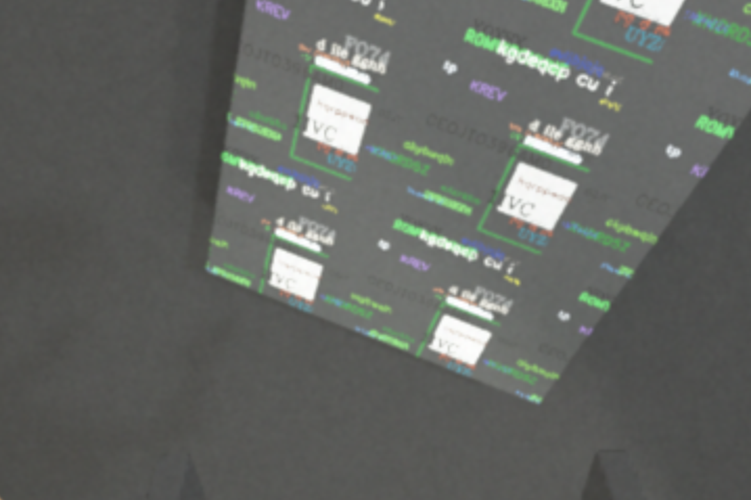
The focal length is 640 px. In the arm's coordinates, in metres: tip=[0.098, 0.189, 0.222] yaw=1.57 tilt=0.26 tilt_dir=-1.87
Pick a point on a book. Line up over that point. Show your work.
Book: at (501, 99)
Spot straight below the gripper: (490, 117)
Gap right in the picture ≈ 0.003 m
Gap up in the picture ≈ 0.007 m
Picture right, in the arm's axes = (cos(yaw), sin(yaw)) = (cos(1.57), sin(1.57)) = (0.001, 1.000)
Picture up, in the arm's axes = (-sin(yaw), cos(yaw)) = (-1.000, 0.001)
Move = gap right × picture right + gap up × picture up = 0.003 × (0.001, 1.000) + 0.007 × (-1.000, 0.001) = (-0.007, 0.003) m
Target = tip + move = (0.098, 0.189) + (-0.007, 0.003) = (0.091, 0.192) m
Length of the move = √((-0.007)² + 0.003²) = 0.008 m
Lined up already (within 0.02 m)? 0.008 < 0.02, so yes
